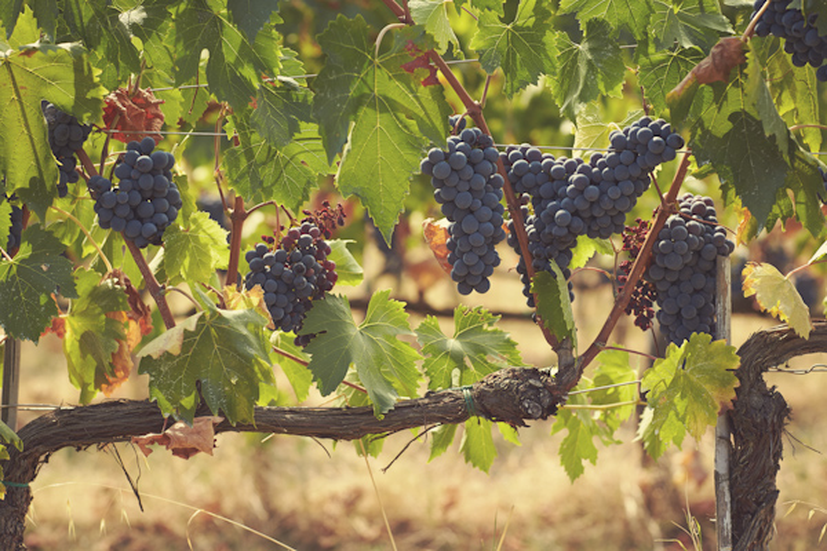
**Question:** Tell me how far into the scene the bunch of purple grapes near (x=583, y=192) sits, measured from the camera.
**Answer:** 1.062 meters.

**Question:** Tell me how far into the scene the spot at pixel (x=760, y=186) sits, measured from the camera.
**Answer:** 1.006 meters.

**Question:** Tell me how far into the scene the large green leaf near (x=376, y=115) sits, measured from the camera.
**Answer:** 1.001 meters.

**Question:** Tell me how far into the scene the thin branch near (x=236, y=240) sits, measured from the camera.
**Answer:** 1.192 meters.

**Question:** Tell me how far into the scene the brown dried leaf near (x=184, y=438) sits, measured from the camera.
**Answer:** 1.087 meters.

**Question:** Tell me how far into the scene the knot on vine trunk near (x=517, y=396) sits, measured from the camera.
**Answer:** 1.081 meters.

